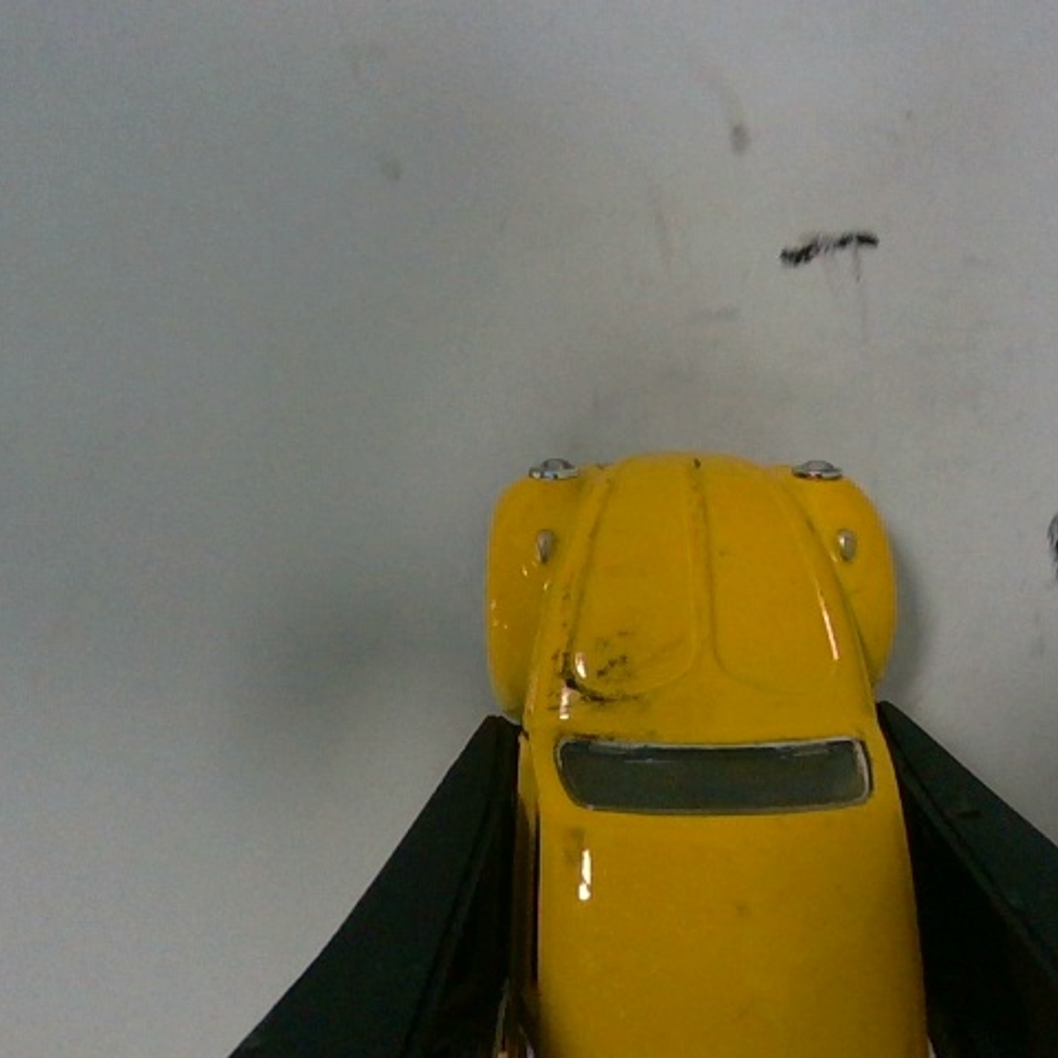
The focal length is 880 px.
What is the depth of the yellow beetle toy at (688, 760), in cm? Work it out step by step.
Physical span ≈ 3.5 cm
Edge pixels: (519, 768), (887, 751)
Span in pixels = sqrt((887 - 519)^2 + (768 - 751)^2) = 368 px
Distance from the camera = focal length * physical span / span in pixels = 880 * 3.5 / 368 = 8.4 cm
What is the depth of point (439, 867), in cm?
7.4
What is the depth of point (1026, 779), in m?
0.115
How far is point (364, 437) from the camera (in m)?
0.121
